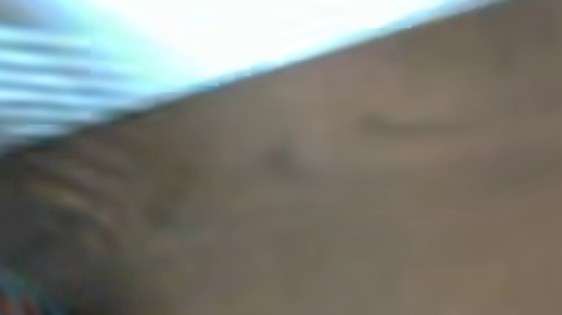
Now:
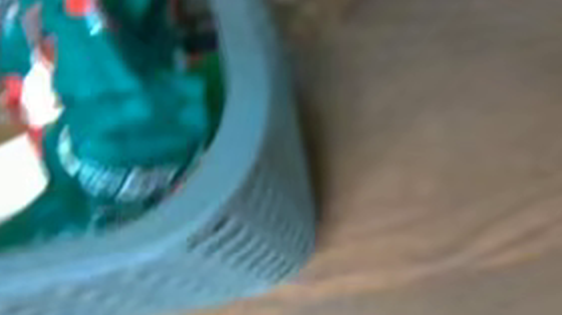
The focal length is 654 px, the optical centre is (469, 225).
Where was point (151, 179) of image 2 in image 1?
out of view
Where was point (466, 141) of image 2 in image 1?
out of view
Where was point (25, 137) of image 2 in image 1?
out of view
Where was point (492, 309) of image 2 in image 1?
out of view
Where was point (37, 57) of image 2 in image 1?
out of view
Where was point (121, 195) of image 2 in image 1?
out of view
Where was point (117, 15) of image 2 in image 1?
out of view
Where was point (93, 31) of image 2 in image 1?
out of view
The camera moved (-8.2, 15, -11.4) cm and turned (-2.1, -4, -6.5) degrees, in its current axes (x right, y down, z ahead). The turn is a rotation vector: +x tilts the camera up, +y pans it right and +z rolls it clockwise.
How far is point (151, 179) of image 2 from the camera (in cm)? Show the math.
In image 1: out of view, so can't triangulate
Depth ≈ 38.4 cm
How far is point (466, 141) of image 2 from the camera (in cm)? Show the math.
In image 1: out of view, so can't triangulate
Depth ≈ 55.9 cm
